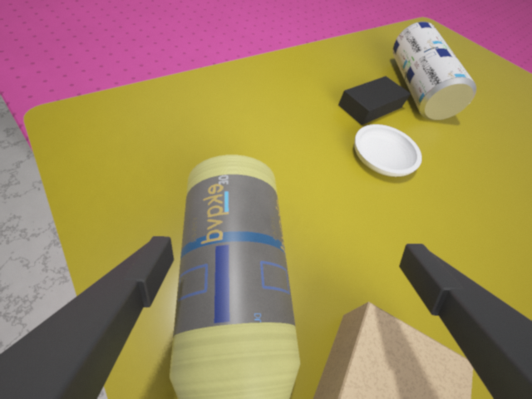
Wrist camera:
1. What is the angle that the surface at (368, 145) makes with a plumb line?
~90 deg.
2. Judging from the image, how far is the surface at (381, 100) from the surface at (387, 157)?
~7 centimetres.
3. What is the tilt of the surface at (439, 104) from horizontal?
~90 deg.
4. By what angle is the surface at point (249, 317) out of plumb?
~81 deg.
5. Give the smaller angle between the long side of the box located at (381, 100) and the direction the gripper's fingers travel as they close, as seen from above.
~35 deg.
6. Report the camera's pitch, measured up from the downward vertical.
~35 deg.
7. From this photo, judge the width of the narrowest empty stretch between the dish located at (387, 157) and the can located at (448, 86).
~5 centimetres.
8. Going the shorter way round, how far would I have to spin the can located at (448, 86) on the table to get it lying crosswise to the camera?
~88 deg.
